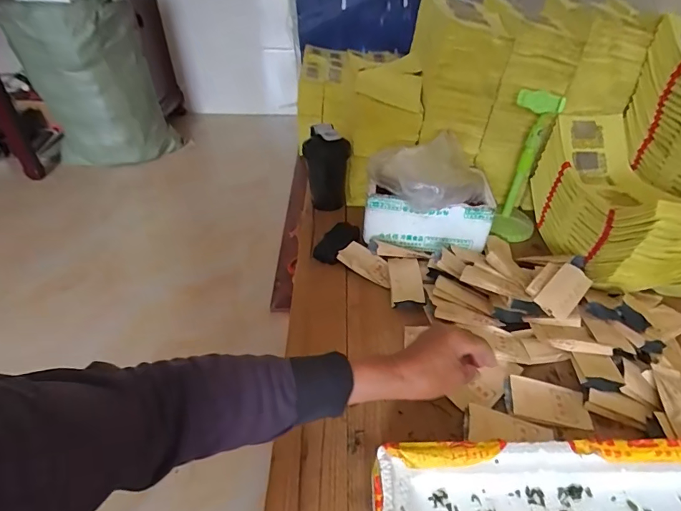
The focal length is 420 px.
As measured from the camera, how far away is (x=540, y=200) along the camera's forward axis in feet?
2.996

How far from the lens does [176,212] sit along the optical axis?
1.750 meters

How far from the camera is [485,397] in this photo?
0.532 meters

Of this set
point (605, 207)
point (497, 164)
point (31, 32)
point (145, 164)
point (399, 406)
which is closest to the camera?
point (399, 406)

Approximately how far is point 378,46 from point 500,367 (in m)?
2.571

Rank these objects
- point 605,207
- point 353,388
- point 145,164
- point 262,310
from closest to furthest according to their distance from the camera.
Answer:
point 353,388 < point 605,207 < point 262,310 < point 145,164

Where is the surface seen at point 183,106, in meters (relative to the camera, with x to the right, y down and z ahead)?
(-0.815, -0.775, 2.271)

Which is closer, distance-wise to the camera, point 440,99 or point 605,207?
point 605,207

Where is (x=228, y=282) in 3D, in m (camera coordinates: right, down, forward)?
(-0.369, 0.091, 1.410)

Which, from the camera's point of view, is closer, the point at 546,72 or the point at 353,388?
the point at 353,388

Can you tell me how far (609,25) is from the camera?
2.302 feet

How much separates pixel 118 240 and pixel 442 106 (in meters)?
1.388

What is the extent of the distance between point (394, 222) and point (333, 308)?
195 millimetres

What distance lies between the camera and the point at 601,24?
2.315ft

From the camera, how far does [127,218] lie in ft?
5.674

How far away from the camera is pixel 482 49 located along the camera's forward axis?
0.713 m

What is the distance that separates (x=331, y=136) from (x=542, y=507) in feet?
2.077

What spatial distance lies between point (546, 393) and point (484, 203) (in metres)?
0.348

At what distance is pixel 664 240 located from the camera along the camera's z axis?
56.3 cm

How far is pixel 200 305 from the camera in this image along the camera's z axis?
1354mm

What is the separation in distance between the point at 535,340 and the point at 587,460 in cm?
18.9

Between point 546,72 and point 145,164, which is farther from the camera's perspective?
point 145,164

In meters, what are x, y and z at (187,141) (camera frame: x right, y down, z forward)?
(-0.750, -0.563, 2.142)
